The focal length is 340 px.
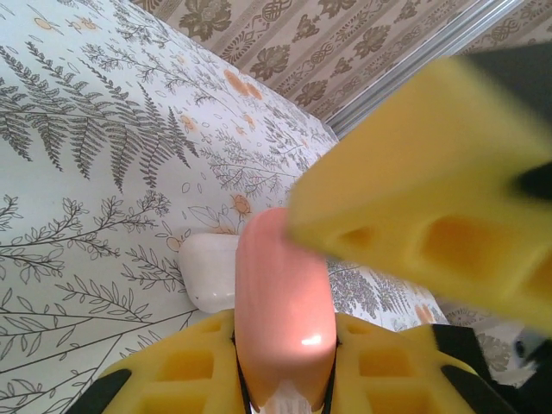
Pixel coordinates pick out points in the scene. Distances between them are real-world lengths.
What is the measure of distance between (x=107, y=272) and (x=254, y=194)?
0.530ft

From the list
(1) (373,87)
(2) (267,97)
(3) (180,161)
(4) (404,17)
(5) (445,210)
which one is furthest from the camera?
(1) (373,87)

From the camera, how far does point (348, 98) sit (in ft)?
2.360

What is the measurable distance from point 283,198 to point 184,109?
12.4cm

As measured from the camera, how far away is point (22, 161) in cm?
14.8

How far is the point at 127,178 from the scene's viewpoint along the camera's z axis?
0.190 m

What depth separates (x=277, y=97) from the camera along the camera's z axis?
52.2 centimetres

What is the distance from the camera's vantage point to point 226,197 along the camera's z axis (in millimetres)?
258

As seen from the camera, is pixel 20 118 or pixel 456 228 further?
pixel 20 118

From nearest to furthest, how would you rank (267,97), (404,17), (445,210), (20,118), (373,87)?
(445,210) → (20,118) → (267,97) → (404,17) → (373,87)

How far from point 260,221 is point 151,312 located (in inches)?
4.25

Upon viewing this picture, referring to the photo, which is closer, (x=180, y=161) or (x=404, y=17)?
(x=180, y=161)

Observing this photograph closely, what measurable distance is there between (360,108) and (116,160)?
2.080ft

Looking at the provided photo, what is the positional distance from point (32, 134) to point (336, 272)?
271 millimetres

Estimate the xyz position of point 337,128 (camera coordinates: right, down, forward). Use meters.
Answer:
(0.133, -0.180, 0.760)

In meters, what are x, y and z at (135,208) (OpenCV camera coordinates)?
(-0.078, 0.000, 0.183)

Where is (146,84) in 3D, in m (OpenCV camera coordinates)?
(-0.103, -0.096, 0.259)

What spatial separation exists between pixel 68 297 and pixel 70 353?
0.070ft

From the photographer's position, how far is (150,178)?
0.672ft

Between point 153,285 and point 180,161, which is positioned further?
point 180,161

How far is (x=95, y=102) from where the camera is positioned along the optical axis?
20.3 centimetres

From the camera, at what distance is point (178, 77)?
0.306m

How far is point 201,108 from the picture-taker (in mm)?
306
